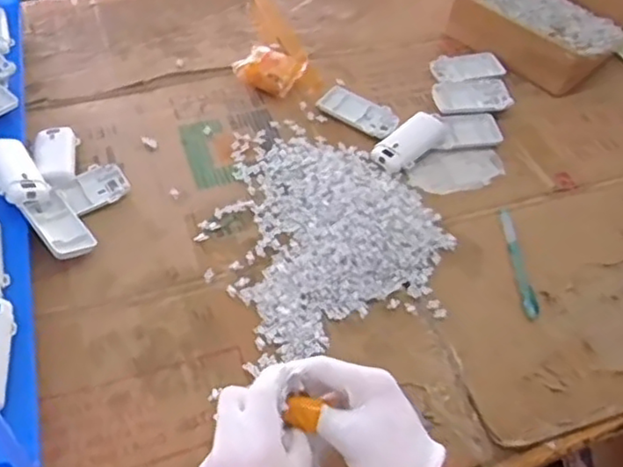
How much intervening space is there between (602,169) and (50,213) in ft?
1.966

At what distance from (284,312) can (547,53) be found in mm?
468

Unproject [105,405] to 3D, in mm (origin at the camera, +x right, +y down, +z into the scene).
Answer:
(-172, 143, 553)

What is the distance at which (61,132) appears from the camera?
0.697 m

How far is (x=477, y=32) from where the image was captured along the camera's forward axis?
0.831 meters

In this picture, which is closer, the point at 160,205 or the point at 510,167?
the point at 160,205

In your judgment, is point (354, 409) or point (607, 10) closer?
point (354, 409)

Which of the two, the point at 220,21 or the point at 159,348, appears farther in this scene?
the point at 220,21

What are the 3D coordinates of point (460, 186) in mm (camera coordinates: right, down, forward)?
(162, -53, 722)

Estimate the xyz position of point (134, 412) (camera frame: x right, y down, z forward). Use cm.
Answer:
(-14.9, 14.8, 55.3)

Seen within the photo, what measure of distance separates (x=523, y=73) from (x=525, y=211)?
0.724 ft

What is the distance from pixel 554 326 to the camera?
0.638 m

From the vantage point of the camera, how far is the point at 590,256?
0.685 metres

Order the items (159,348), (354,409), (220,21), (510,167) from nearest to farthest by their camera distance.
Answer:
1. (354,409)
2. (159,348)
3. (510,167)
4. (220,21)

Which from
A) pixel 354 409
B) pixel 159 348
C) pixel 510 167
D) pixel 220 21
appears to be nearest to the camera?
pixel 354 409

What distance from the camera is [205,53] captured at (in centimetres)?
81.4

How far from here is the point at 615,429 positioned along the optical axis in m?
0.594

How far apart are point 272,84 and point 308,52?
0.095 metres

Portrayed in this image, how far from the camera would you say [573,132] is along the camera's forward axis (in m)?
0.778

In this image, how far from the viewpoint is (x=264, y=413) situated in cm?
43.3

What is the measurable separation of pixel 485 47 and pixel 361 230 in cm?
35.9

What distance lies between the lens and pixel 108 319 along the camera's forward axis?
590 mm

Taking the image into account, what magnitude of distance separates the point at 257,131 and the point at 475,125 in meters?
0.256
